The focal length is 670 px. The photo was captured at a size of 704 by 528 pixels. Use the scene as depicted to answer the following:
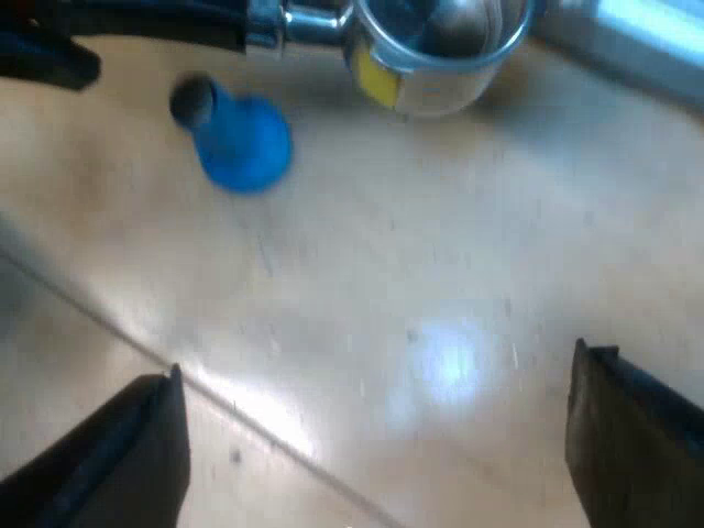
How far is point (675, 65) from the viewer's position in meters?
0.294

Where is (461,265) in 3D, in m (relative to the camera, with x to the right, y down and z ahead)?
(0.051, -0.005, 0.343)

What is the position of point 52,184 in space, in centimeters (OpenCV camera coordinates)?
(-18.0, -5.3, 39.3)

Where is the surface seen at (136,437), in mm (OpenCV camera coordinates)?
(-28, 20, 85)

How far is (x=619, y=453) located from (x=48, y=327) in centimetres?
35.8

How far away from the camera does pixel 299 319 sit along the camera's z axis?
355 millimetres

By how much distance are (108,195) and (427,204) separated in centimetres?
18.2

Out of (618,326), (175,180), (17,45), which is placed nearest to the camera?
(17,45)

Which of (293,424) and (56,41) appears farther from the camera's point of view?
(293,424)

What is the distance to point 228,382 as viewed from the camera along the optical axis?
357 mm

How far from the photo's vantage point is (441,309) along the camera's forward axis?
342 millimetres

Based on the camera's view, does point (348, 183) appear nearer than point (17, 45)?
No

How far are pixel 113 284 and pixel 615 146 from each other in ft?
0.906

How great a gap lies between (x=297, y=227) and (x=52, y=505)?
0.300 meters

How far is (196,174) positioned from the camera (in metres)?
0.377

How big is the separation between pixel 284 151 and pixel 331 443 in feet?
0.508

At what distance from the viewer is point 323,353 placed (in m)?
0.350

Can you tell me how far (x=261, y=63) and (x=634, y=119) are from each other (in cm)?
20.0

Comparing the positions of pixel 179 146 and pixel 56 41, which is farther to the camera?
pixel 179 146

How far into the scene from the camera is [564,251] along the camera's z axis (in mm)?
334

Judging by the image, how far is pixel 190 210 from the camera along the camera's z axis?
37.5 centimetres

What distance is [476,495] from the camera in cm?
32.6

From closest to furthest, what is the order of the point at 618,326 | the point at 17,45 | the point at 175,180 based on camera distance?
1. the point at 17,45
2. the point at 618,326
3. the point at 175,180
